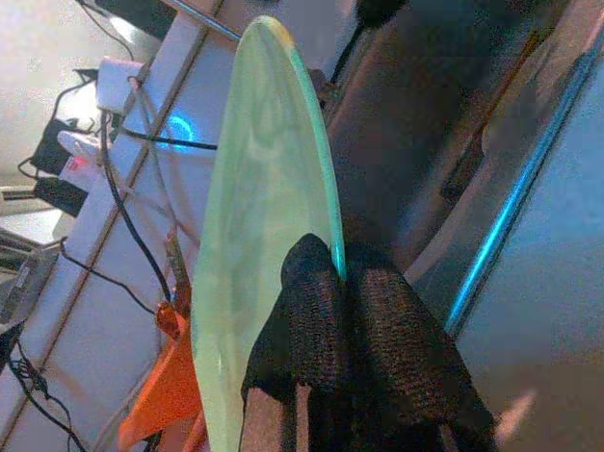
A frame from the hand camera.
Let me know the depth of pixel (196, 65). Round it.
It's about 53 cm away.
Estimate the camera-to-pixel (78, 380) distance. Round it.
It's roughly 57 cm from the lens.
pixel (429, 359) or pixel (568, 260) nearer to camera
Pixel (429, 359).
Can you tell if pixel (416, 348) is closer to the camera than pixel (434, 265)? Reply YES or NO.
YES
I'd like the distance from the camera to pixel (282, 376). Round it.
I'd say 6 cm.
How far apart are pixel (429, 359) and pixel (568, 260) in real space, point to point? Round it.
About 9 cm.
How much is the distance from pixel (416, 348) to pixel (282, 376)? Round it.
~2 cm
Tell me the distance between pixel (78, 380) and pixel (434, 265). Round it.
That's roughly 59 cm.
